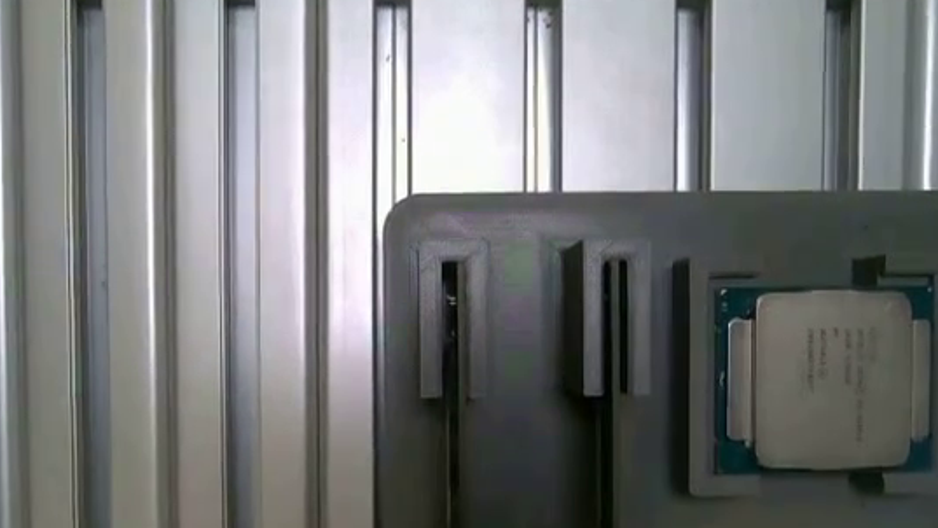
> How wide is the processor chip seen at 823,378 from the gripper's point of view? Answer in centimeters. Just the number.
5.0
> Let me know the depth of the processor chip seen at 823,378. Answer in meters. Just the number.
0.161
